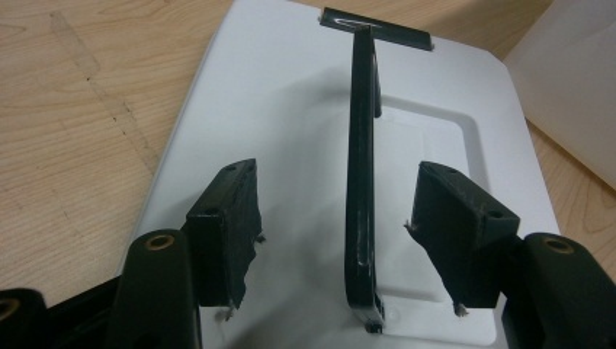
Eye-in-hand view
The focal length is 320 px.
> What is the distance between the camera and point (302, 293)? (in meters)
0.110 m.
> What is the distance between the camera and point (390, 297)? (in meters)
0.116 m.
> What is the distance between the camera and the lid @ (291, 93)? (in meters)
0.152 m.
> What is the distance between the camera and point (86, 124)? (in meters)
0.154 m.
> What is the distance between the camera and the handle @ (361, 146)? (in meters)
0.089 m.
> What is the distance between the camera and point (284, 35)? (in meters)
0.171 m.
